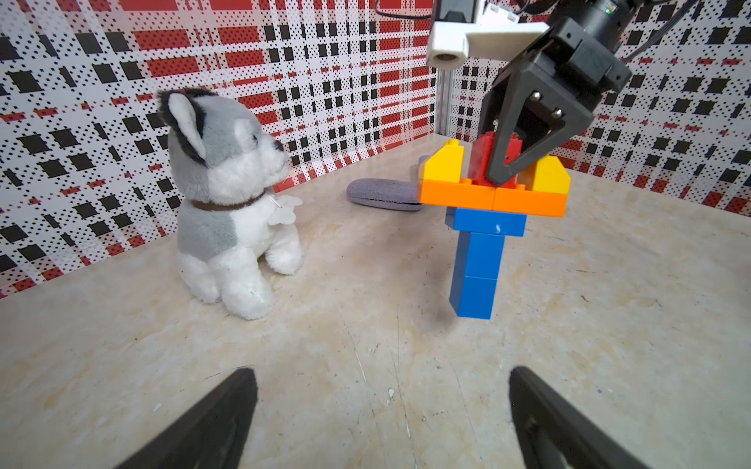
the plush husky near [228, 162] less than 30 cm from the end effector fingertips
(Y/N) Y
the yellow lego near [442, 167] less than 20 cm from the end effector fingertips
(Y/N) Y
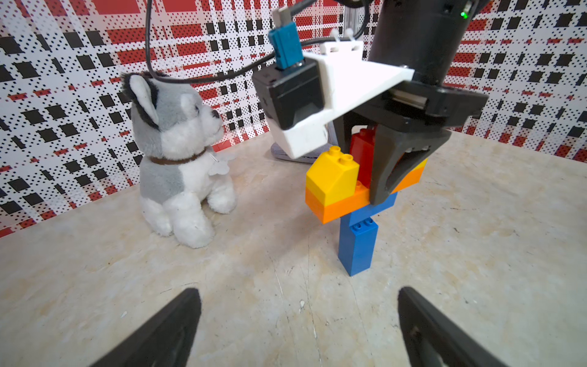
the plush husky less than 20 cm from the end effector fingertips
(Y/N) N
the yellow brick near [331, 176] less than 14 cm from the end effector fingertips
(Y/N) Y
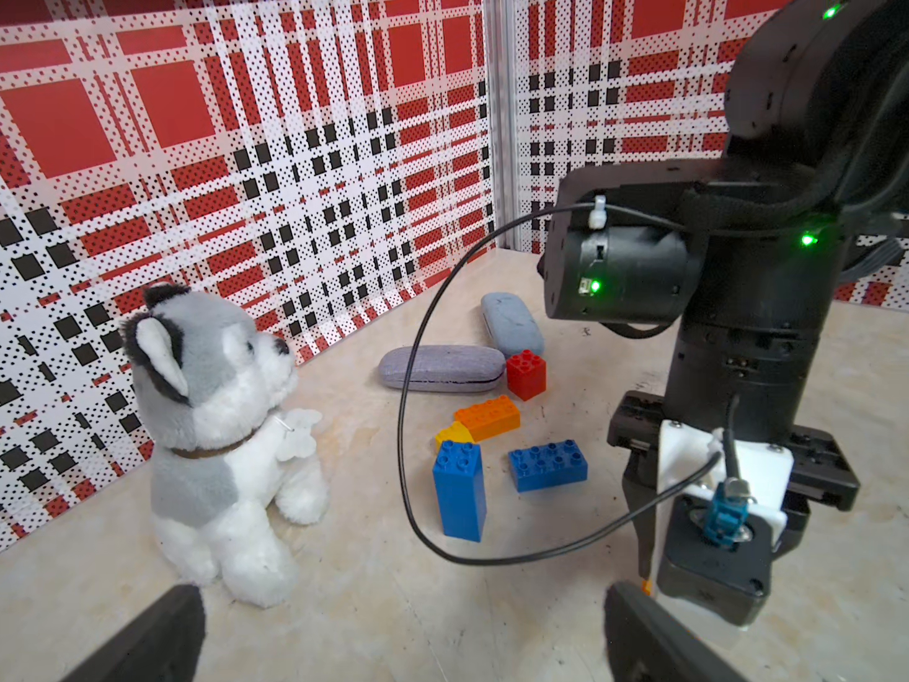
the orange brick near [493, 417] less than 70 cm from the end effector fingertips
(Y/N) Y
the stuffed dog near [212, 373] less than 10 cm from the end effector fingertips
(Y/N) N
